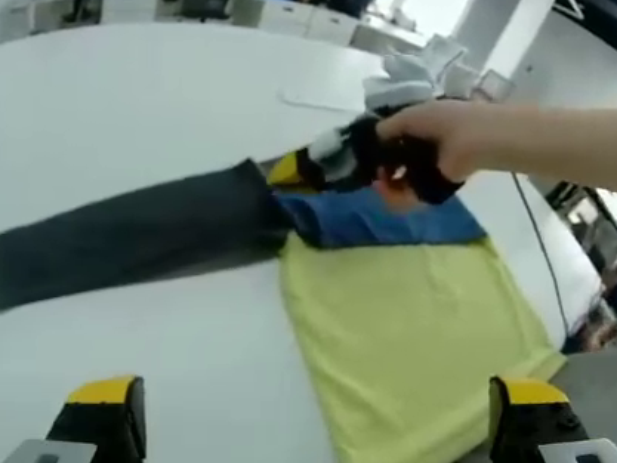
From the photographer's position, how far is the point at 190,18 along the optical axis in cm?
247.0

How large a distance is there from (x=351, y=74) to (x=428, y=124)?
2.247 feet

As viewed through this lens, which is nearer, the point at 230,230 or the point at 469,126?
the point at 469,126

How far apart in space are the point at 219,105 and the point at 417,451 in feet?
1.73

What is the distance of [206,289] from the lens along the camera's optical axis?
0.837ft

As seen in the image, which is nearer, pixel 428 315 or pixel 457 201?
pixel 428 315

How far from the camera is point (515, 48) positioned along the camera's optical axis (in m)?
3.16

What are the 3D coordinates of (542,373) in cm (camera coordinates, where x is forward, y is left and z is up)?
(29.6, -30.8, -18.3)

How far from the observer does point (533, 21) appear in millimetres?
2798

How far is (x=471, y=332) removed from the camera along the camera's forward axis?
0.31 m

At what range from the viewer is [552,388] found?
0.07 meters

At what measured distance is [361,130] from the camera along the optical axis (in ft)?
0.85

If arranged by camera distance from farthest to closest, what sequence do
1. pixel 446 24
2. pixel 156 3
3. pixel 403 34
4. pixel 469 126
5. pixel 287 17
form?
pixel 446 24 > pixel 403 34 > pixel 287 17 > pixel 156 3 > pixel 469 126

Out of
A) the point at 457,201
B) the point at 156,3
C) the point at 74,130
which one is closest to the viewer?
the point at 74,130

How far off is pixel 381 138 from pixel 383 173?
3.5 cm

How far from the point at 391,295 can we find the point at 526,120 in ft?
0.70

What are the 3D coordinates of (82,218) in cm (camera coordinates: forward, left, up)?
(25.3, 22.5, 1.6)

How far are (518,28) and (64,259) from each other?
4.95 meters

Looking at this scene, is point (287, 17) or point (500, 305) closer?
point (500, 305)

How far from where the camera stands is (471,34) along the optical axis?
3405mm

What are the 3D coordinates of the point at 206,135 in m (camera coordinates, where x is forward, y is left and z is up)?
(0.404, 0.141, 0.134)

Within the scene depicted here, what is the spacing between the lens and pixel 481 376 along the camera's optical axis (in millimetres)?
273

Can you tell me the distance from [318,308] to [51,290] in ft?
0.80
